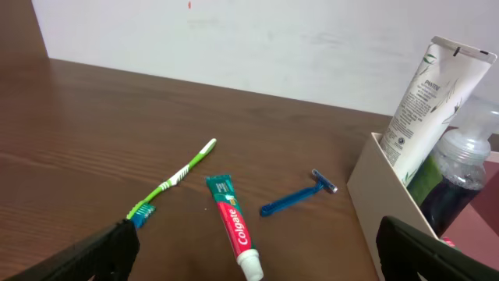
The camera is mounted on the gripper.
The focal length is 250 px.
- The distance from the gripper fingertips to the toothpaste tube @ [219, 183] is what? Use a full sentence.
- The toothpaste tube @ [219, 183] sits 232 mm from the gripper's fingertips.
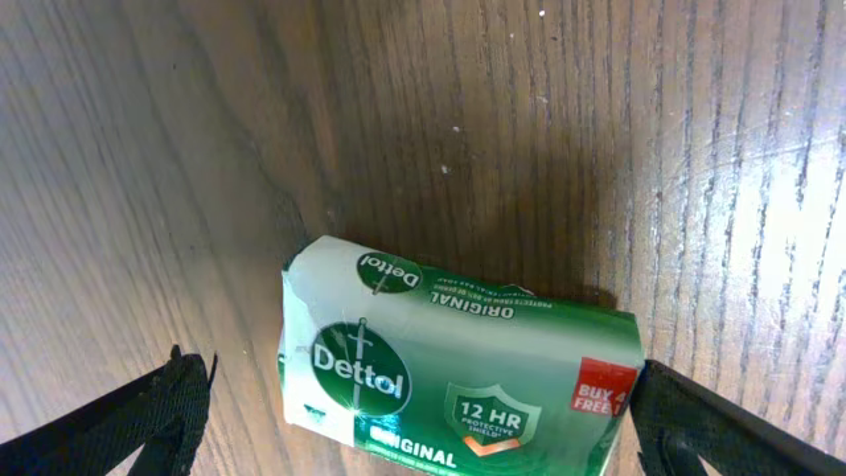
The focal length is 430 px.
- The distance from the gripper fingertips to the green packet is what? Use a full sentence.
- The green packet sits 11 mm from the gripper's fingertips.
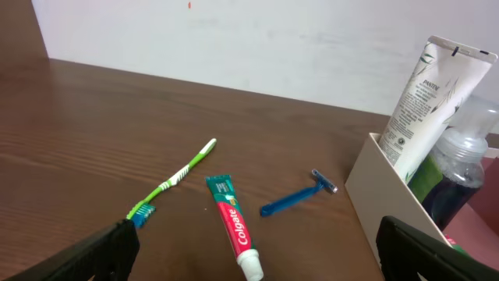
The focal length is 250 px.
- The distance from the gripper fingertips to the bottle @ [446, 182] is what? Use a full sentence.
- The bottle @ [446, 182] sits 263 mm from the gripper's fingertips.
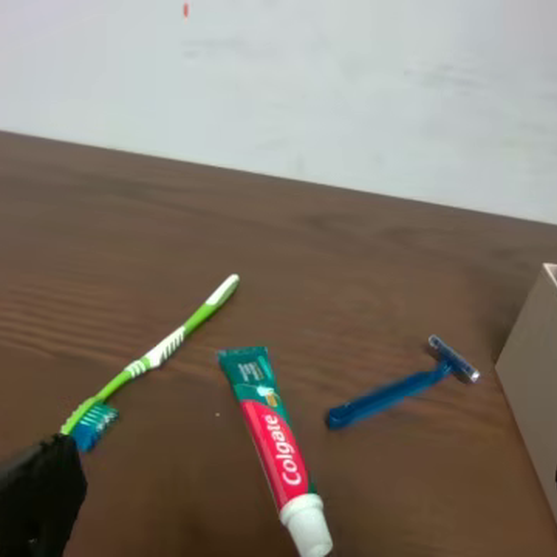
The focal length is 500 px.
- The distance from the gripper fingertips to the toothbrush @ [85, 426] is what? Use a full sentence.
- The toothbrush @ [85, 426] sits 218 mm from the gripper's fingertips.
